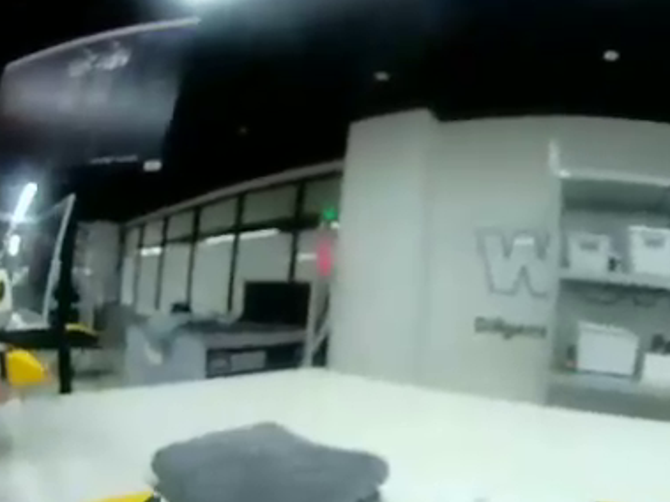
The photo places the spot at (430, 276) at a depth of 2.44 meters.
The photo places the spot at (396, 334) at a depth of 2.49 meters.
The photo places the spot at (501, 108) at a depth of 2.34 meters.
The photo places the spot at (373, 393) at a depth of 0.74 meters.
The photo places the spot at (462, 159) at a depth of 2.45 meters.
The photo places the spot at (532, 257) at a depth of 2.10 meters.
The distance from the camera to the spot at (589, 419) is 0.68 meters.
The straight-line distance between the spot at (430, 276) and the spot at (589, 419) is 1.78 meters.
